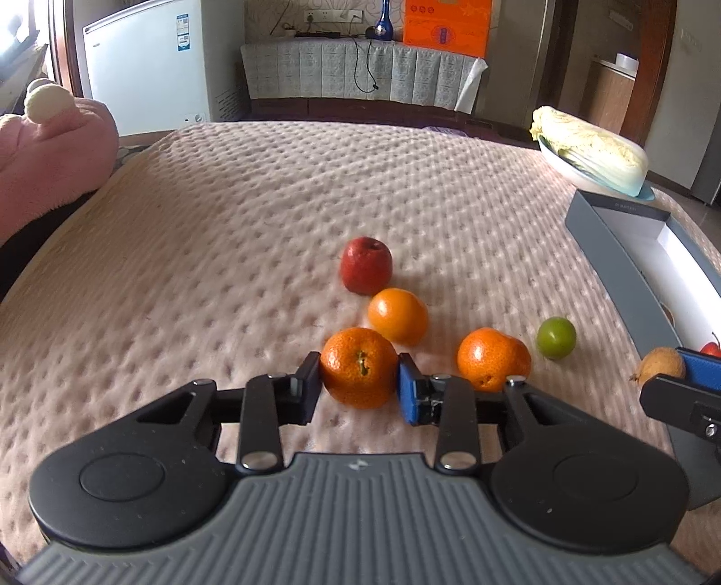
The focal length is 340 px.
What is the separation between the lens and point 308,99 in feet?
5.10

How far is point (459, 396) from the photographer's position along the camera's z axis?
87mm

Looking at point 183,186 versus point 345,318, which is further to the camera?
point 183,186

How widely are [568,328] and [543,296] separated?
0.179ft

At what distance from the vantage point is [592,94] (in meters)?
2.34

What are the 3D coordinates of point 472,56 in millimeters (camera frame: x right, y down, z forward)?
(544, -1091, 1290)

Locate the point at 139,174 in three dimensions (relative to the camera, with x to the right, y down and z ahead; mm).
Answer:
(-275, -134, 338)

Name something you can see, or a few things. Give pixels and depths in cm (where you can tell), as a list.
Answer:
- green lime (555, 338): 17.3 cm
- red apple (366, 265): 20.3 cm
- pink plush toy (50, 149)
- orange (359, 367): 13.3 cm

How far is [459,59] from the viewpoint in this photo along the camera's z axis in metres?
1.29

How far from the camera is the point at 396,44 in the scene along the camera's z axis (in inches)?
51.94

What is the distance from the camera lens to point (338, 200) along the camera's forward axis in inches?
11.89

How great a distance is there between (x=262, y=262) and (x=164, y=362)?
10.0 cm

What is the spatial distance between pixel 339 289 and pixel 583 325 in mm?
180

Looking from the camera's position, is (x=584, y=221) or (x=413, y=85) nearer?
(x=584, y=221)

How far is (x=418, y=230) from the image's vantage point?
0.28 m

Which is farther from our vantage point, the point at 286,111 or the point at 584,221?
the point at 286,111

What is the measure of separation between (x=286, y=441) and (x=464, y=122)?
1.76 m

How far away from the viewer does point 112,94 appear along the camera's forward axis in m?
1.27
